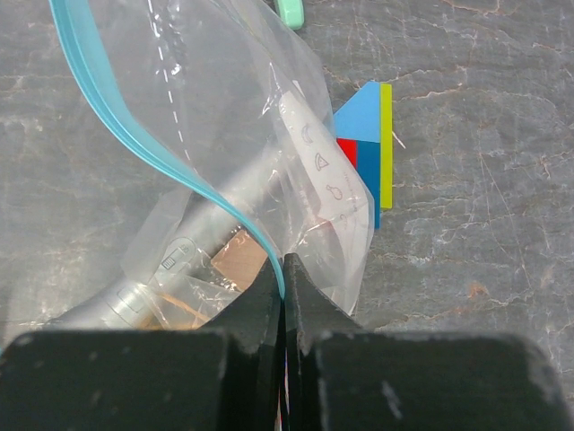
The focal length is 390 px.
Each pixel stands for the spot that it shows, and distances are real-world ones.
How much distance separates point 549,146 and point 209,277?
0.33 m

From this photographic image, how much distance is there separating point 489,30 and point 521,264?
8.66 inches

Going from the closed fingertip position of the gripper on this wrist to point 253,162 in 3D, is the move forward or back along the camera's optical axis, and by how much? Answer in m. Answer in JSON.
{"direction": "forward", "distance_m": 0.150}

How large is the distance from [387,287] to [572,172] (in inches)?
8.85

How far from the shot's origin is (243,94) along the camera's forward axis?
0.32 meters

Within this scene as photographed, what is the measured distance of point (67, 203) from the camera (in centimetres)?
26.1

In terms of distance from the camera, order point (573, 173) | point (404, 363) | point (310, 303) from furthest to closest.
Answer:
point (573, 173) > point (310, 303) > point (404, 363)

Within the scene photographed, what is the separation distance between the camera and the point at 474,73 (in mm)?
355

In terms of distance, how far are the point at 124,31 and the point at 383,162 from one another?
22.1 centimetres

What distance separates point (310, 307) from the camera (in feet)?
0.30

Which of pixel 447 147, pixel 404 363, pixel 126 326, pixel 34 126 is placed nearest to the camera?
pixel 404 363

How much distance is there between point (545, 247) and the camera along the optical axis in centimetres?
34.8

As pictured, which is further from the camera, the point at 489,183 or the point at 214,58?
the point at 489,183

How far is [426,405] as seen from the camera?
0.03 meters

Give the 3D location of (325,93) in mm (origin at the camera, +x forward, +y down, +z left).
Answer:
(316, -99, -31)

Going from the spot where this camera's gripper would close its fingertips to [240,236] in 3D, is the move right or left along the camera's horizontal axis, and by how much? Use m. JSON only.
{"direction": "left", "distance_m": 0.032}

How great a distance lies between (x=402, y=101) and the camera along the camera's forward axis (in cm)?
33.2

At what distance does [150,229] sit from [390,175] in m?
0.18

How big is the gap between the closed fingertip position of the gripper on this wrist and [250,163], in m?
0.16

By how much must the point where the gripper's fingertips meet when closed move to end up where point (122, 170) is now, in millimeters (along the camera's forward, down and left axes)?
(123, -49, 115)

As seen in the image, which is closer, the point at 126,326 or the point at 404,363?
the point at 404,363

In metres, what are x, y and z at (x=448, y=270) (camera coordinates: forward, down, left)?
(0.322, 0.046, -0.135)

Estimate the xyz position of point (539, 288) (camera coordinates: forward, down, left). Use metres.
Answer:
(0.340, 0.065, -0.224)

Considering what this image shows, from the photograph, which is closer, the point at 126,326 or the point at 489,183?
the point at 126,326

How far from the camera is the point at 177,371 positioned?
0.03 meters

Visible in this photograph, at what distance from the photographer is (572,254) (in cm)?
35.4

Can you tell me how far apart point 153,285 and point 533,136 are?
14.08 inches
